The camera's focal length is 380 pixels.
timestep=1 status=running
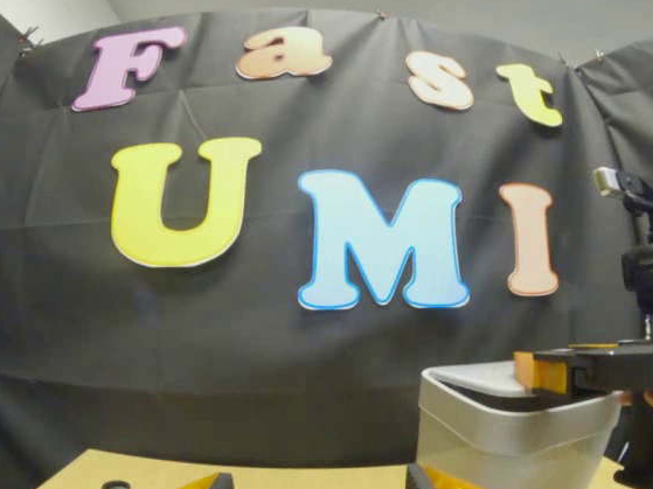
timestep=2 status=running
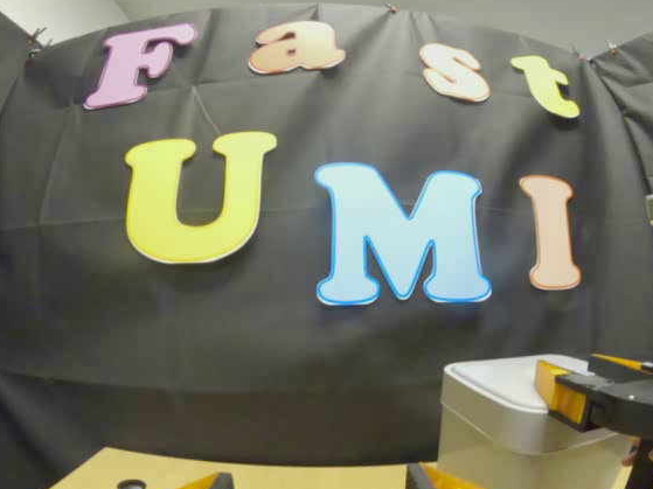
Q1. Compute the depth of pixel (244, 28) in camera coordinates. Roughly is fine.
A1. 99 cm.

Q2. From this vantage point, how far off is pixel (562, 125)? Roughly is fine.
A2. 99 cm.

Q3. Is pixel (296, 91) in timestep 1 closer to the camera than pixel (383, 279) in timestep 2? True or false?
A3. False.

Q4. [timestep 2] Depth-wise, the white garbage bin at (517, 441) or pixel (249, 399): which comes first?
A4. The white garbage bin at (517, 441).

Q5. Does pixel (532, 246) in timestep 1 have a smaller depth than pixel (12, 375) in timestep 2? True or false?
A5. False.

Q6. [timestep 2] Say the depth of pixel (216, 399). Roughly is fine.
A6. 68 cm.

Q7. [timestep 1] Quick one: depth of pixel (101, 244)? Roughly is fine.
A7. 73 cm.

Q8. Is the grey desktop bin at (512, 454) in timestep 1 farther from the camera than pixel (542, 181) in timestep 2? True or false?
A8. False.

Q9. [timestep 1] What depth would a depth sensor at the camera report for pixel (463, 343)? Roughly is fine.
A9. 80 cm.

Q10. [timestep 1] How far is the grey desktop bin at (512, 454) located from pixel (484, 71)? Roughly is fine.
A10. 128 cm.

